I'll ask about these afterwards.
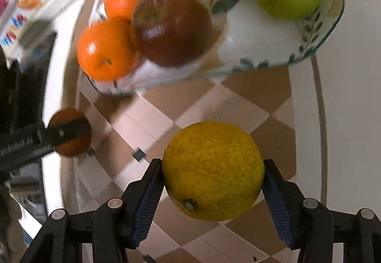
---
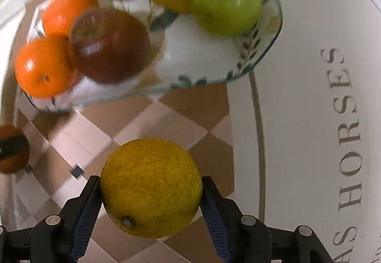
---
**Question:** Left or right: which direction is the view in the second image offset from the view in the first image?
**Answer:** Right.

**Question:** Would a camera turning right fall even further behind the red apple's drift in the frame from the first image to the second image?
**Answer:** Yes.

